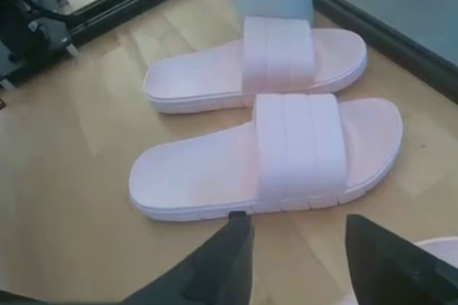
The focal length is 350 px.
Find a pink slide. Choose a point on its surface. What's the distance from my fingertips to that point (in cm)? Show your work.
Where the fingertips would meet: at (305, 233), depth ≈ 10.9 cm
Pink slide: at (287, 59), depth ≈ 34.9 cm
Ahead = object depth − fingertip depth = 34.9 − 10.9 = 24.0 cm
Right of the fingertips ≈ 0.6 cm
Down from the fingertips ≈ -13.2 cm
Distance = √(ahead² + right² + down²) = √(24.0² + 0.6² + (-13.2)²) = 27.4 cm
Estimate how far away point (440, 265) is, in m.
0.07
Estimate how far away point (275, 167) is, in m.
0.27
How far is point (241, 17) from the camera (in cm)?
41.7
